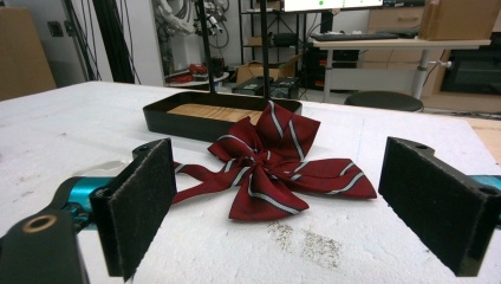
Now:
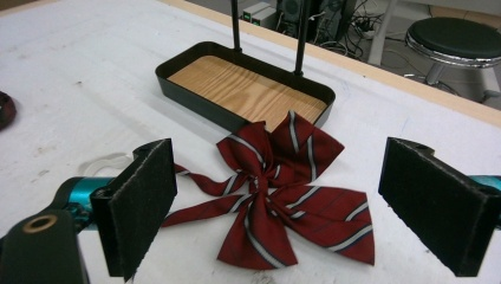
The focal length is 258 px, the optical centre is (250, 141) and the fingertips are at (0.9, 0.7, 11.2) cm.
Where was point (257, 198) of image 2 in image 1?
[256, 169]
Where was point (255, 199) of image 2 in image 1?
[255, 170]
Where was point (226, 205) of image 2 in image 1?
[228, 179]
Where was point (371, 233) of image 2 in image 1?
[364, 176]
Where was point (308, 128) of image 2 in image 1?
[287, 114]
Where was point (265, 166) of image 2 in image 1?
[256, 150]
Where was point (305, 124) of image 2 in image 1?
[284, 112]
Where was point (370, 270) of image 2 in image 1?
[375, 203]
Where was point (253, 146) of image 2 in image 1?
[242, 139]
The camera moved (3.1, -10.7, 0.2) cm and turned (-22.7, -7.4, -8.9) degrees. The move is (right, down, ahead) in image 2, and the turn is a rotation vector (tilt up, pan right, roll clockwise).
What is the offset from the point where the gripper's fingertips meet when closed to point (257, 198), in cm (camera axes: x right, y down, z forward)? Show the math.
In image 1: (256, 169)
Lens distortion: small
With the camera's turn undone = (256, 169) rotated by (22.7, 7.4, 8.9) degrees = (294, 68)
Shift in y = 68 - 198 = -130 px
Pixels from centre = 68 - 141 = -73 px
Depth = (focal length * move down - pixels from centre * move ahead) / shift = (258 * (-10.7) - (-73) * 0.2) / (-130) = (-2760.6 - (-14.6)) / (-130) = -2746 / (-130) = 21.1 cm
Right of the camera = (x - centre x) * depth / focal length = (257 - 250) * 21.1 / 258 = 0.6 cm
Down from the camera = (y - centre y) * depth / focal length = (198 - 141) * 21.1 / 258 = 4.7 cm
Offset = (right, down, depth) - fingertips = (0.6, 4.7, 21.1) - (0.9, 0.7, 11.2) = (-0.3, 4.0, 9.9) cm
Between the fingers? no
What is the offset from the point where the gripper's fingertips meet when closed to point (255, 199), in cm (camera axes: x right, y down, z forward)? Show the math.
In image 1: (255, 170)
Lens distortion: small
With the camera's turn undone = (255, 170) rotated by (22.7, 7.4, 8.9) degrees = (293, 69)
Shift in y = 69 - 199 = -130 px
Pixels from centre = 69 - 141 = -72 px
Depth = (focal length * move down - pixels from centre * move ahead) / shift = (258 * (-10.7) - (-72) * 0.2) / (-130) = (-2760.6 - (-14.4)) / (-130) = -2746.2 / (-130) = 21.1 cm
Right of the camera = (x - centre x) * depth / focal length = (255 - 250) * 21.1 / 258 = 0.4 cm
Down from the camera = (y - centre y) * depth / focal length = (199 - 141) * 21.1 / 258 = 4.7 cm
Offset = (right, down, depth) - fingertips = (0.4, 4.7, 21.1) - (0.9, 0.7, 11.2) = (-0.5, 4.0, 9.9) cm
Between the fingers? no
